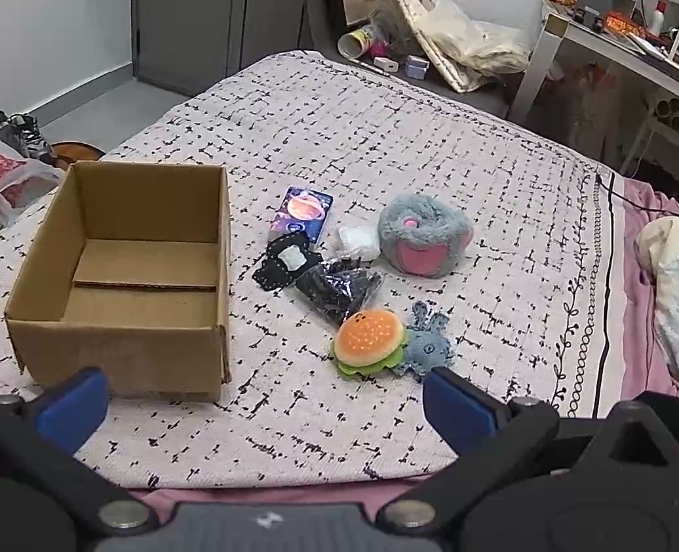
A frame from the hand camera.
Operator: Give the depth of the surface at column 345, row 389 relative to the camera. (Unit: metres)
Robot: 0.398 metres.
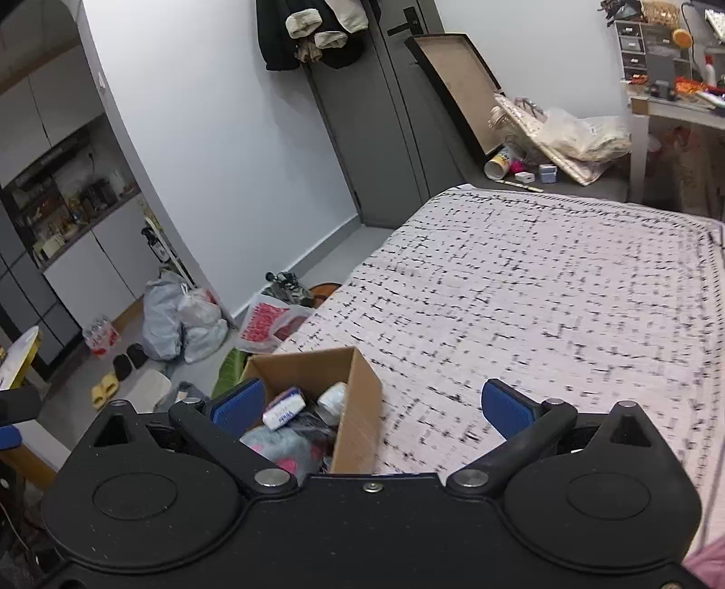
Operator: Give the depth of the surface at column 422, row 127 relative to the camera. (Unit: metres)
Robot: 1.285 metres.
